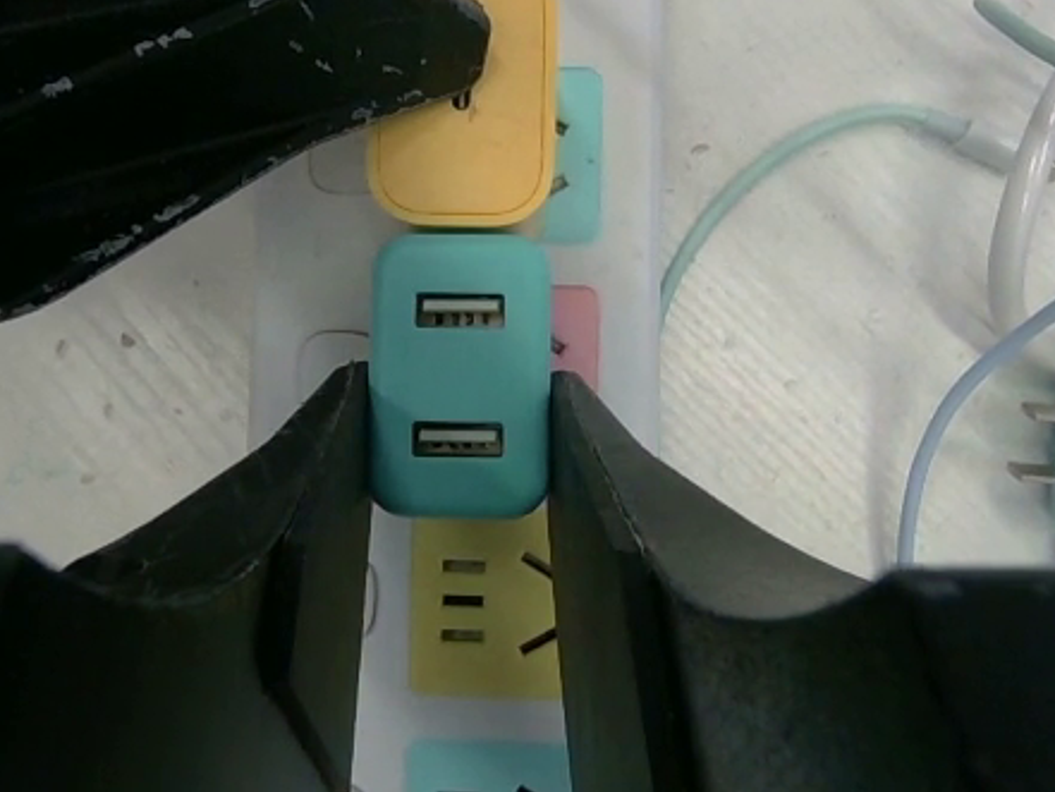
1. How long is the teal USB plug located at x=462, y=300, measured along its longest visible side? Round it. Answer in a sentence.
It comes to about 4 centimetres.
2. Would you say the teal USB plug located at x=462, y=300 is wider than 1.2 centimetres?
yes
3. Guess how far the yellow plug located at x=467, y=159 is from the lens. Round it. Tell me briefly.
Close to 13 centimetres.
